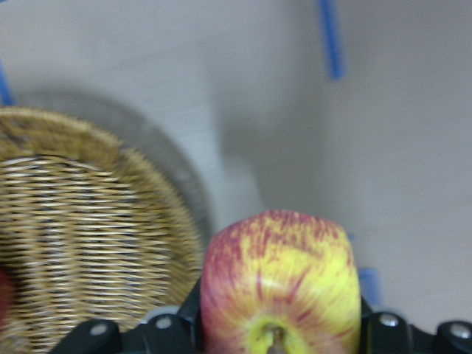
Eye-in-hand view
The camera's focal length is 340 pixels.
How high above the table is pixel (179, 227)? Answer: approximately 0.018 metres
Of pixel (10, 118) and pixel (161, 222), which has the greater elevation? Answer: pixel (10, 118)
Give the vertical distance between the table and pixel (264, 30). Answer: approximately 0.000 metres
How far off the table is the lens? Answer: approximately 0.257 metres
